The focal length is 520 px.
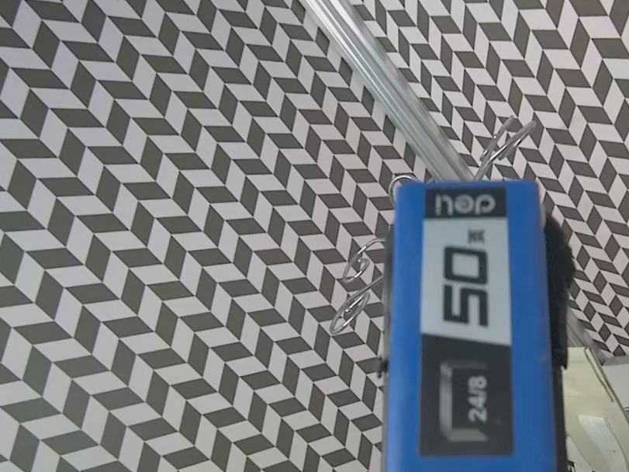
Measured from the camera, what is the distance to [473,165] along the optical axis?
27.17 inches

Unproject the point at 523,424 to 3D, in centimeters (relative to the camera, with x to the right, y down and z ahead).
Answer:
(2.9, 2.4, 6.5)

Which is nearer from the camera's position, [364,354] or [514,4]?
[514,4]

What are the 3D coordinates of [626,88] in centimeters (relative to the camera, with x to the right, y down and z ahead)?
(29.4, -13.2, 46.9)

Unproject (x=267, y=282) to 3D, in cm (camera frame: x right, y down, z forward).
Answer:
(-4.9, 5.4, 63.7)

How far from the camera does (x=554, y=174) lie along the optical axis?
0.596m

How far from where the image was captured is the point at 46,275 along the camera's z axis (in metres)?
0.557

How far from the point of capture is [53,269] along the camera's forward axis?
560 mm

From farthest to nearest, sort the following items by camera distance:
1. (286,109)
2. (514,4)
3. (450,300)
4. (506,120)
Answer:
1. (286,109)
2. (506,120)
3. (514,4)
4. (450,300)

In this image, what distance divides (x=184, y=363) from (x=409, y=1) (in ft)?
1.459

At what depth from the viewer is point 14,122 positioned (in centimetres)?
57.7

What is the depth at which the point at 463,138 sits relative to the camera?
675mm

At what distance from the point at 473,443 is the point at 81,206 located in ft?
1.874

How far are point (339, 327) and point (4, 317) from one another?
1.080 feet

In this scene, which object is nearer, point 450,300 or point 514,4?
point 450,300

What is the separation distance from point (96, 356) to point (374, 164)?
395 mm

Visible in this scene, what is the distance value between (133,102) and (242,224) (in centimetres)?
15.3

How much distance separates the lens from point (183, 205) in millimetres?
619

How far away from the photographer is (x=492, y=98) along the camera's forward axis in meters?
0.602

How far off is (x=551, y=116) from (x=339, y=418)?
414 millimetres

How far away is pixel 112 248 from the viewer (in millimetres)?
584

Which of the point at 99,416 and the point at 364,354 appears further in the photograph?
the point at 364,354

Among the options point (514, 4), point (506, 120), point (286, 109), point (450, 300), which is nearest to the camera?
point (450, 300)
